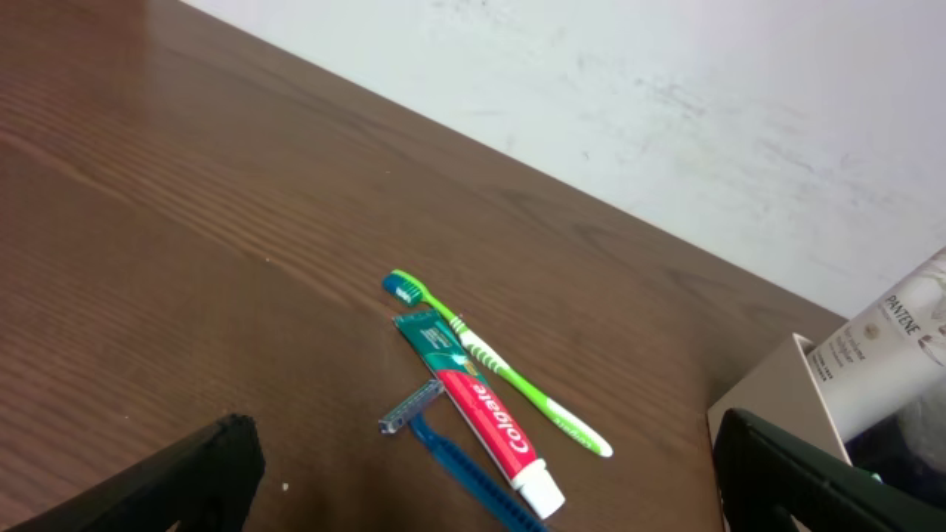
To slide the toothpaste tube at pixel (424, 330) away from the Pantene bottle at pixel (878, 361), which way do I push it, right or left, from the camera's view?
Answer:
left
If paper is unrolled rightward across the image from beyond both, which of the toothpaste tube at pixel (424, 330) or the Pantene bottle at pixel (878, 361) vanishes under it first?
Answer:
the toothpaste tube
